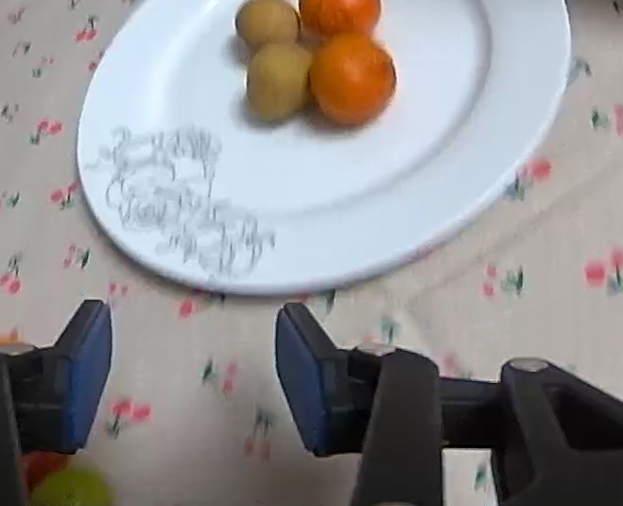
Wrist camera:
**From this vantage point, how far off is the plate at [479, 132]? Measure in cm.**
22.8

**Tell me the distance from the camera to the spot at [325, 413]. Measure in cm.**
10.4

**i need the depth for the spot at [178, 210]
Measure in cm.**
25.2

**Which sits in front relative to the camera, the spot at [36, 294] or the spot at [510, 110]?**
spot at [510, 110]

**Which of the spot at [475, 304] and the spot at [322, 428] is at the greater distance from the camera?**
spot at [475, 304]

**What's the depth to the spot at [338, 82]? Measure in cm.**
23.8

